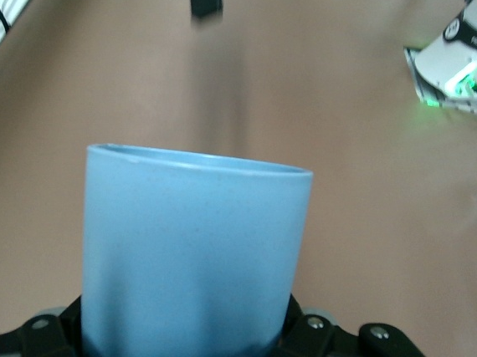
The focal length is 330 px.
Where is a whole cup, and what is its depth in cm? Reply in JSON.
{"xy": [193, 235], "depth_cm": 8.6}
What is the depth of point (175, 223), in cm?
8.5
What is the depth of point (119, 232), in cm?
8.9
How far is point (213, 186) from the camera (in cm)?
8.3
